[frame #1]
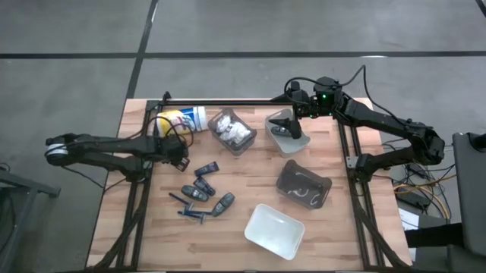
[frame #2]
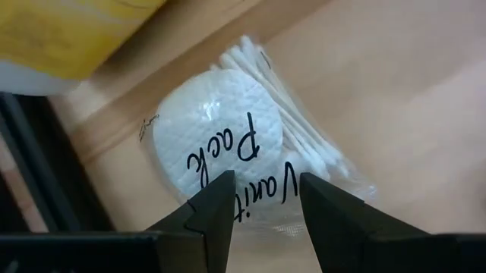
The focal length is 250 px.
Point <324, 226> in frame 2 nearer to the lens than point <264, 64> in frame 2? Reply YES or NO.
YES
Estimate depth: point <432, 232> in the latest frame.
4.9 inches
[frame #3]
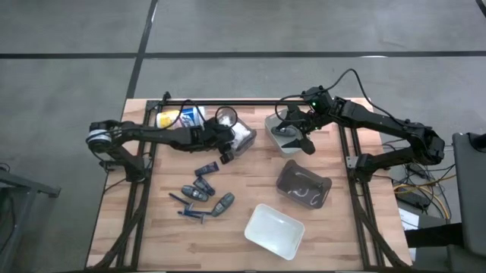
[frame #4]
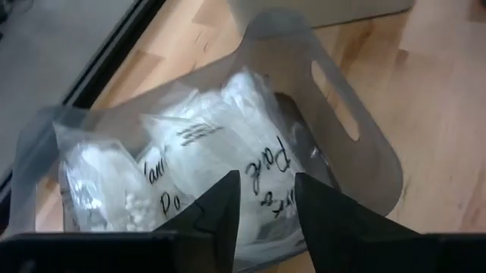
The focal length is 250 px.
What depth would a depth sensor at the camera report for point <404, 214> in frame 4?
6.6 inches
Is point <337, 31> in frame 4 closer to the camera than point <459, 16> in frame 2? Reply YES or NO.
NO
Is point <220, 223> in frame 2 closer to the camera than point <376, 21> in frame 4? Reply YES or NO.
YES
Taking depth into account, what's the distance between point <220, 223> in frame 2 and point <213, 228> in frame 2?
0.3 inches
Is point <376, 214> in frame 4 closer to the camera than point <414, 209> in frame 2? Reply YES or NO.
YES
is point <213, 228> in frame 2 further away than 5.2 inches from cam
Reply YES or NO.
NO
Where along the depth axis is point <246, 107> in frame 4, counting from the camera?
6.9 inches
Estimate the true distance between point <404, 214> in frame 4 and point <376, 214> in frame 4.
5.1 inches
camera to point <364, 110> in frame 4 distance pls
7.9 inches
